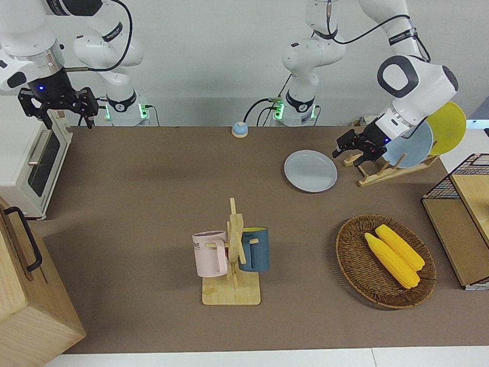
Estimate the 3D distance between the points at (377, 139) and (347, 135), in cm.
8.0
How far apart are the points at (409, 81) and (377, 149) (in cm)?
22.9
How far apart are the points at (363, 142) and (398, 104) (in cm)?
13.8
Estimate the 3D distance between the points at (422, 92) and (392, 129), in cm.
10.6
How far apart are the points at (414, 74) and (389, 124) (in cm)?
12.7
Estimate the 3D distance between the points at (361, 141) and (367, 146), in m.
0.031
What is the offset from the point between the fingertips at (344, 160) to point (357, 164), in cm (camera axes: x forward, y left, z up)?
0.2, -4.5, -1.3
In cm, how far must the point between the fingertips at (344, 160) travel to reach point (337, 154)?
5.2
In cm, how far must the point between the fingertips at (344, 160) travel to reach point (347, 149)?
6.7
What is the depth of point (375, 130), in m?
0.868
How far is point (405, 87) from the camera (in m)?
0.781
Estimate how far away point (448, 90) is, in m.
0.738
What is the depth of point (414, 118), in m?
0.802
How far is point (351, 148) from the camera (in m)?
0.924
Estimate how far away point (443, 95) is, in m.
0.745
